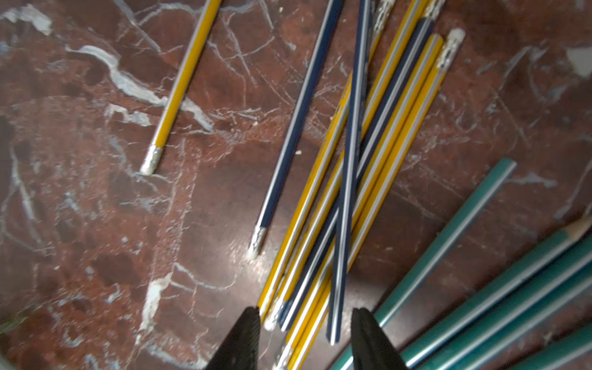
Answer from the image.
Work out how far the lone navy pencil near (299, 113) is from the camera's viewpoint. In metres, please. 0.130
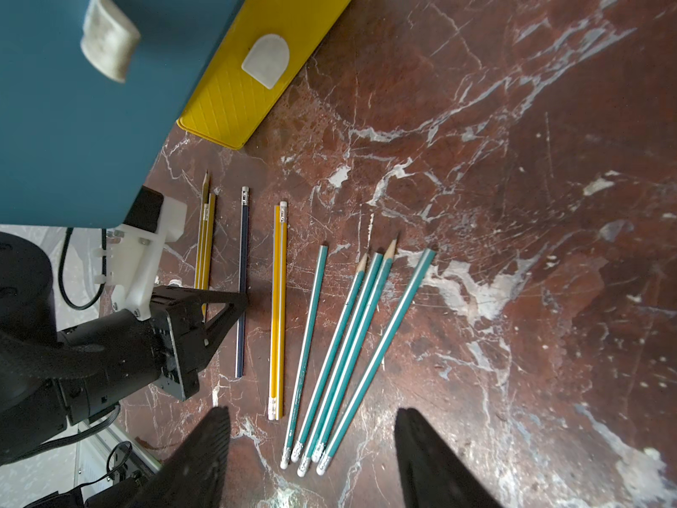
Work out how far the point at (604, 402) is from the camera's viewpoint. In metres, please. 0.155
